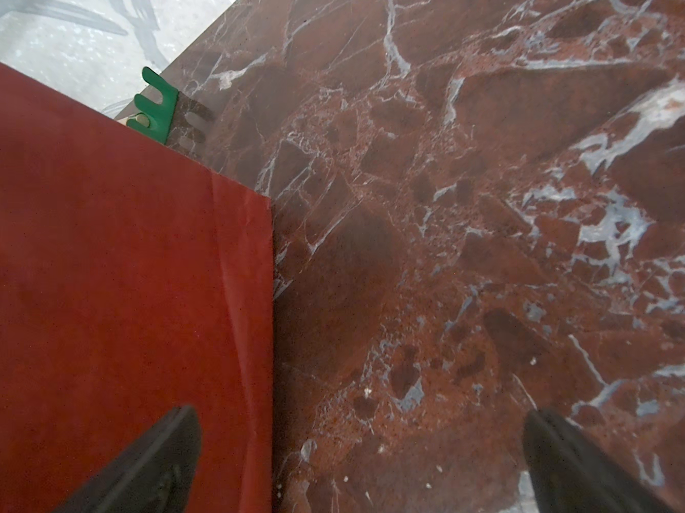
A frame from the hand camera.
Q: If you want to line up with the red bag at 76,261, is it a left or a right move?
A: Left.
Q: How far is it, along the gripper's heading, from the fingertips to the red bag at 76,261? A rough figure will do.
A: 0.05 m.
